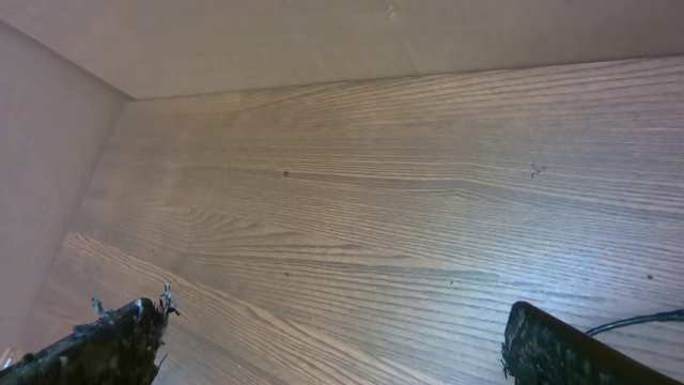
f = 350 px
> Find the distance between the surface at (546, 341) and the surface at (161, 244). Answer in centimetres.
~71.9 centimeters.
> How far does the camera sit from the surface at (681, 163)? Answer in centimetres.
~32.0 centimeters.
> Is it the surface at (169, 278) or the surface at (434, 341) that's closer to the camera?
The surface at (434, 341).
> Checking: how far is the surface at (161, 244) from my camera right now? Answer in centimetres.
~67.5 centimeters.
> how far away is the surface at (356, 97) from the camera in this shot
Answer in centimetres.
~54.6 centimeters.
> Of the surface at (546, 341) and the surface at (80, 278), which has the smaller depth?
The surface at (546, 341).
> Please estimate how far the surface at (80, 278) lies from the surface at (434, 341). Answer in centimetres.
~81.1 centimeters.
